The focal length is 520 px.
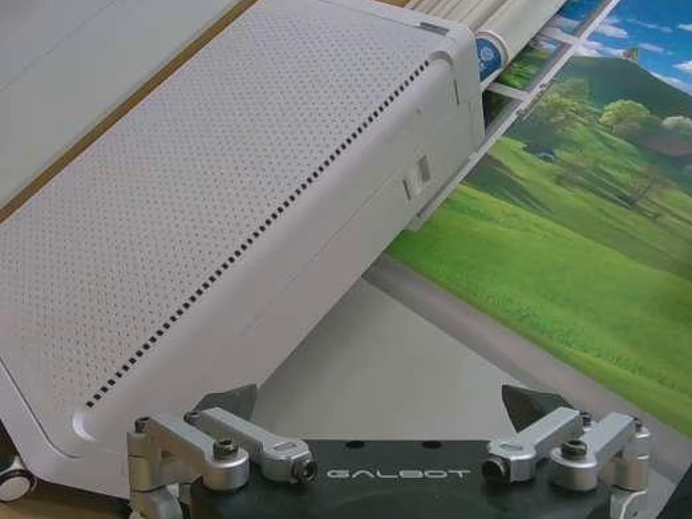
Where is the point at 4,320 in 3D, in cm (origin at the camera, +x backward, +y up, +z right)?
(-89.2, -10.5, -58.6)

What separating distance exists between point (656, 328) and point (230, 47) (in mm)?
1069

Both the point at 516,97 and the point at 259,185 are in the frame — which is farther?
the point at 516,97

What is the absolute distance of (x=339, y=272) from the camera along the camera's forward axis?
1.005m

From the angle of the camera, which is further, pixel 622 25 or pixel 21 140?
pixel 622 25

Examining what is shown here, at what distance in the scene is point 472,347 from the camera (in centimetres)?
112.4

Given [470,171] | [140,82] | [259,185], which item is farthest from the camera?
[470,171]

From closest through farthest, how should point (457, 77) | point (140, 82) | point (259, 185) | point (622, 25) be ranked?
point (259, 185), point (457, 77), point (140, 82), point (622, 25)

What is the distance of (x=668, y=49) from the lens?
55.20 inches

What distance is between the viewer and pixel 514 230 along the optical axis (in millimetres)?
1248

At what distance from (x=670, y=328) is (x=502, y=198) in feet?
1.585

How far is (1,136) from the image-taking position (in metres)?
1.202

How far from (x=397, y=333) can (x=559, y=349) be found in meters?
0.351

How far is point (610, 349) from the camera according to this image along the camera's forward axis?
1.031 metres

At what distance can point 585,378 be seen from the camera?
3.335ft

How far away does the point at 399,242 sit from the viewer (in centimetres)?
132.7

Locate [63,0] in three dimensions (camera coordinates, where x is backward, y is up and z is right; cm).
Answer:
(-149.9, 73.4, -80.1)

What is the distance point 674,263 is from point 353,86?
0.767 m

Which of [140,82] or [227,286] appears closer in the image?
[227,286]

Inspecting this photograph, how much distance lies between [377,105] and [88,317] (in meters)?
0.594

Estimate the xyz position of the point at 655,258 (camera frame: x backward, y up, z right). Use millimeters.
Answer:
(-1105, 3, 668)

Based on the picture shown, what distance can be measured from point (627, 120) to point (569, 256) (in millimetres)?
439

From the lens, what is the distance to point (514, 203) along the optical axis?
50.68 inches
